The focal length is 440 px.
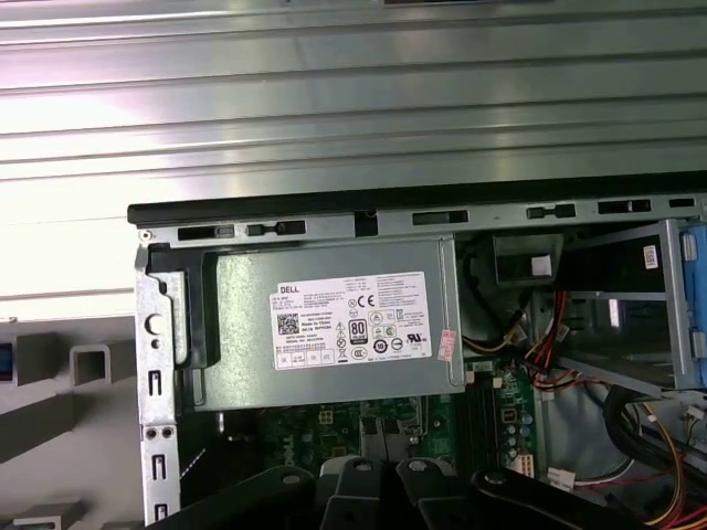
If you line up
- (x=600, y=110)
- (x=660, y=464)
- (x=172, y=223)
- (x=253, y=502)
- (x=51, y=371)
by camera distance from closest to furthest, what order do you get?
(x=253, y=502)
(x=172, y=223)
(x=660, y=464)
(x=51, y=371)
(x=600, y=110)

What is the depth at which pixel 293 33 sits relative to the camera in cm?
38.4

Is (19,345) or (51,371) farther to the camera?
(51,371)

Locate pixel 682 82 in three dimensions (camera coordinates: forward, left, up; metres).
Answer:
(0.391, -0.297, 0.171)

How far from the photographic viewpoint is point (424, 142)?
38.2 cm

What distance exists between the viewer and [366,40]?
385 mm

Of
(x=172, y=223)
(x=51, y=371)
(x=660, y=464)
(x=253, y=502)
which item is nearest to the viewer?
(x=253, y=502)

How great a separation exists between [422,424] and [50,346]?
310mm

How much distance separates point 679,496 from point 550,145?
0.285 meters

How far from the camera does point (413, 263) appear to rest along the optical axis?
217 millimetres

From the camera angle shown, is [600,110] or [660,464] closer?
[660,464]

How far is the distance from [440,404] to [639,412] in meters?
0.163

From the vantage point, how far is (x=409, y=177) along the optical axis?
38.0 cm

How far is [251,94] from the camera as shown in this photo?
380 mm

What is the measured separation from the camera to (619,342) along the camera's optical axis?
0.359 m

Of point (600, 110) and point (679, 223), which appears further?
point (600, 110)

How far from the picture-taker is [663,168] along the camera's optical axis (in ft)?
1.268

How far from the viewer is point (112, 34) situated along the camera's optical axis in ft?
1.248

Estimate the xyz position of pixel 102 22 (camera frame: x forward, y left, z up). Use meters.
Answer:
(0.381, 0.222, 0.219)

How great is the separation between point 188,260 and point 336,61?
10.26 inches

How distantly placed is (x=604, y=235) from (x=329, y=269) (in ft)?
0.591

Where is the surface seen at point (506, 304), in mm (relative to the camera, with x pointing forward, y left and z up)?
(369, -129, -28)
